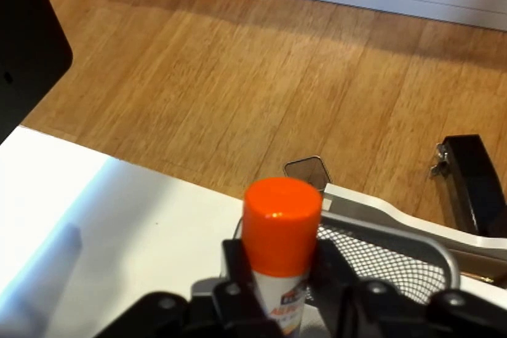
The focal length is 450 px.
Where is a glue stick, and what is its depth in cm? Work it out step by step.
Position in the image: (283, 202)
Edge pixels: (246, 254), (310, 265)
Apparent size = √((310 - 246)² + (265 - 254)²) = 65 px
Real size ≈ 2.3 cm
Depth = focal length × real size / apparent size = 450 × 2.3 / 65 = 15.9 cm
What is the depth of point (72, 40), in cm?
158.4
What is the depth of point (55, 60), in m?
0.270
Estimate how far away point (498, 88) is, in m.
1.270
